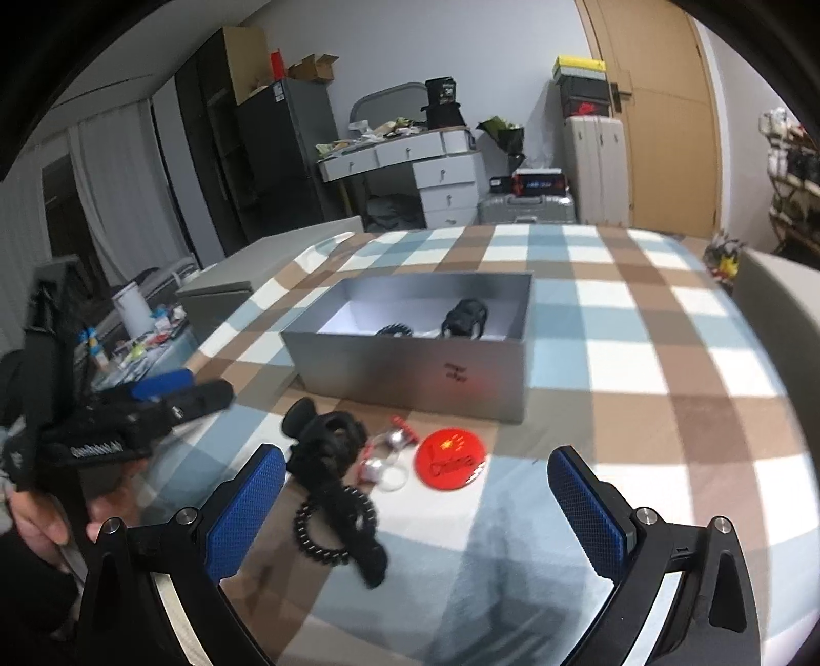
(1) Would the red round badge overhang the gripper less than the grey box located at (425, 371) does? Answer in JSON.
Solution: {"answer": "yes"}
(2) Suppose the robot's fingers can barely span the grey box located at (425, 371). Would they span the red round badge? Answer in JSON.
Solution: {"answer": "yes"}
